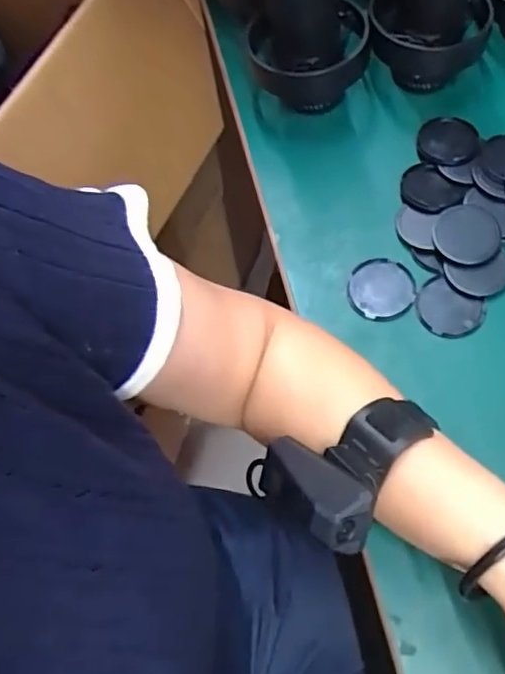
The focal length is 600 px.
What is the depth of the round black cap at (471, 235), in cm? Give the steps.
Edge pixels: (432, 236), (501, 236)
Physical size ≈ 5.2 cm
Apparent size = 501 − 432 = 69 px
Distance = focal length × physical size / apparent size = 600 × 5.2 / 69 = 45.2 cm
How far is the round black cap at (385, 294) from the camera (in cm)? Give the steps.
Edge pixels: (346, 290), (416, 290)
Physical size ≈ 5.2 cm
Apparent size = 416 − 346 = 70 px
Distance = focal length × physical size / apparent size = 600 × 5.2 / 70 = 44.6 cm
